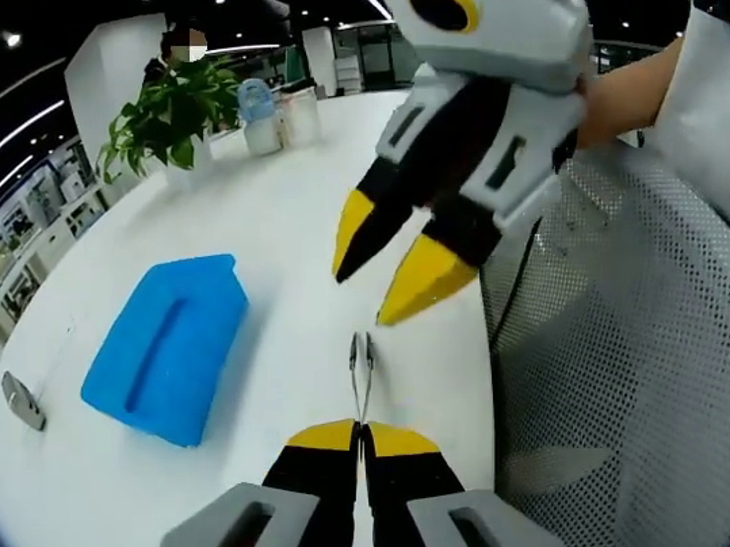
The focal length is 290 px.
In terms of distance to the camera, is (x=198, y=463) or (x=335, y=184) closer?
(x=198, y=463)

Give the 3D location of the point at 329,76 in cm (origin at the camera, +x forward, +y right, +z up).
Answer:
(441.8, -65.8, 371.6)

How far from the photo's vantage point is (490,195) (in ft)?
0.306

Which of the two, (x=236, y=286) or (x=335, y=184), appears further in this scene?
(x=335, y=184)

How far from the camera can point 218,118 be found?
0.511 m

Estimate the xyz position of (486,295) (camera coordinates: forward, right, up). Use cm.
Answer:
(24.1, 11.0, -2.0)

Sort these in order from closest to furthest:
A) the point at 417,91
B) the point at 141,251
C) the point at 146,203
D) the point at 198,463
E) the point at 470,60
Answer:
1. the point at 470,60
2. the point at 417,91
3. the point at 198,463
4. the point at 141,251
5. the point at 146,203

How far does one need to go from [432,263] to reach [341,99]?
1442 millimetres

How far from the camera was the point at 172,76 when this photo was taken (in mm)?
412

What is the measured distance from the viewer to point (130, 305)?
0.690ft

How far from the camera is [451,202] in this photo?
103mm

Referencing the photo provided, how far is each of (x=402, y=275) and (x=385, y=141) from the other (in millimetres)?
67

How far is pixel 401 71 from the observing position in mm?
4443

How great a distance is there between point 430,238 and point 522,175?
4.3 cm

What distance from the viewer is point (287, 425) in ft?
0.558

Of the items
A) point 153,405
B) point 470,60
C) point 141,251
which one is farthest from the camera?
point 141,251

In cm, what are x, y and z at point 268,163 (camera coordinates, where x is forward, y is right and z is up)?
(58.6, -21.7, 25.1)

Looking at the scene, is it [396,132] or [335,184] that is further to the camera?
[335,184]

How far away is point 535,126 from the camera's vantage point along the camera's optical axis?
0.271 ft

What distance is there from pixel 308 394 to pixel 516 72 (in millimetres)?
220

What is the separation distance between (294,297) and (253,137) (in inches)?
20.96

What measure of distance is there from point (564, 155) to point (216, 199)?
546mm

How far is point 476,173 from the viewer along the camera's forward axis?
98 mm
